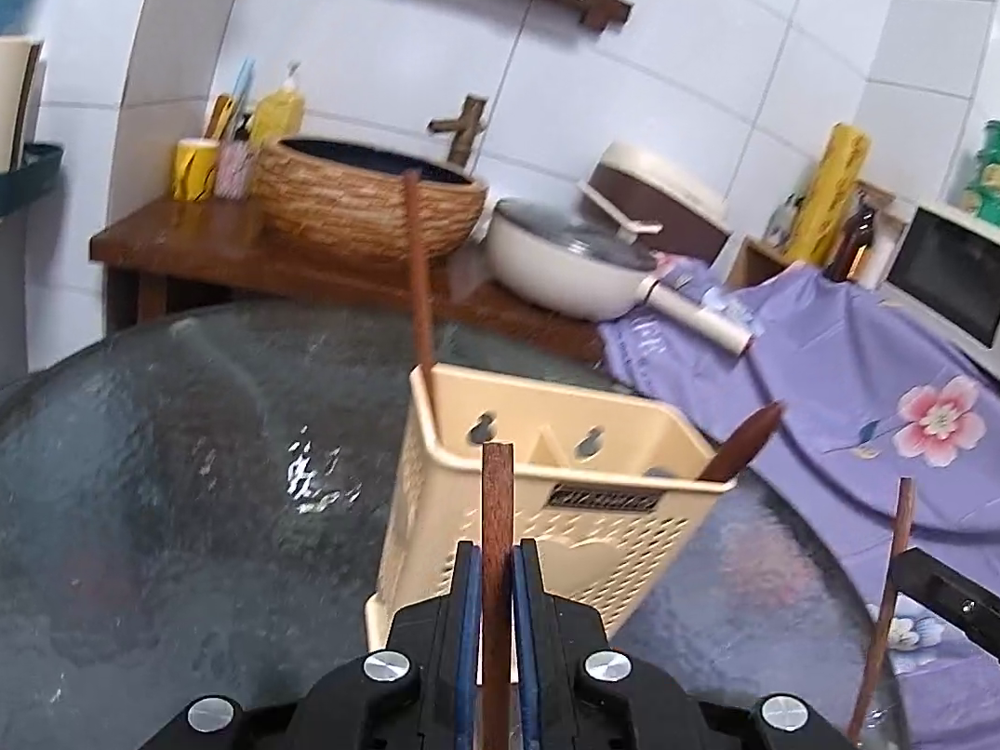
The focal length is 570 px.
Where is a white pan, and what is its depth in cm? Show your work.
Position in the image: (565, 263)
Edges: (487, 232), (750, 339)
Span in the image = √((750 − 487)² + (339 − 232)²) = 284 px
Real span ≈ 44.0 cm
Distance from the camera = focal length × real span / span in the image = 570 × 44.0 / 284 = 88.3 cm
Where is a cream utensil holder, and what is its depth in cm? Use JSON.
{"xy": [611, 499], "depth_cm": 22.8}
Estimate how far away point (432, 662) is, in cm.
8.4
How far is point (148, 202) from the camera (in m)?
0.82
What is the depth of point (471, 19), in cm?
96.3
